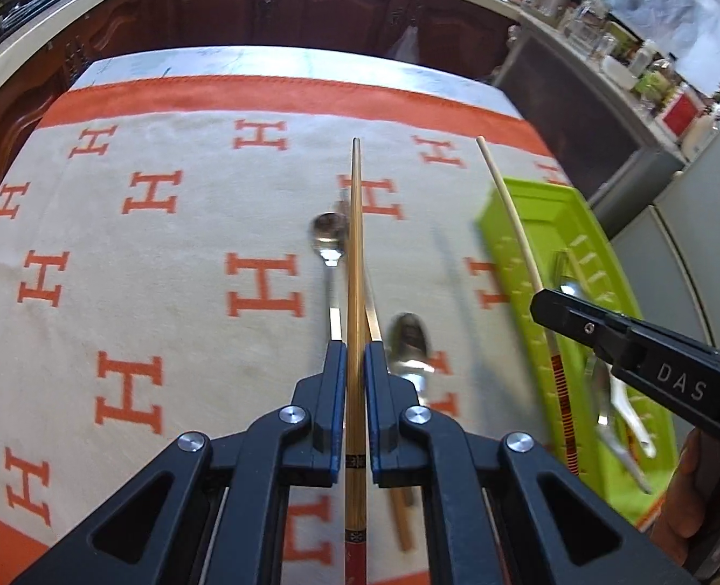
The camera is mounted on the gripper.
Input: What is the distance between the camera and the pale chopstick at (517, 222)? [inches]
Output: 8.5 in.
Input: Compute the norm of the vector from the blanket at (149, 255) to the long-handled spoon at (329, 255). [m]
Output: Straight line: 0.124 m.
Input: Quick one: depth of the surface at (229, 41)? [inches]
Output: Estimated at 26.1 in.
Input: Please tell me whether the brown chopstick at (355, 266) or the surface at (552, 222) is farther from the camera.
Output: The surface at (552, 222) sits farther back.
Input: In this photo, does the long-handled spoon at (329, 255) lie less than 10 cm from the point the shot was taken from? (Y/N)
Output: N
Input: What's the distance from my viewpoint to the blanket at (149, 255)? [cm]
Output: Somewhere near 18.9 cm.
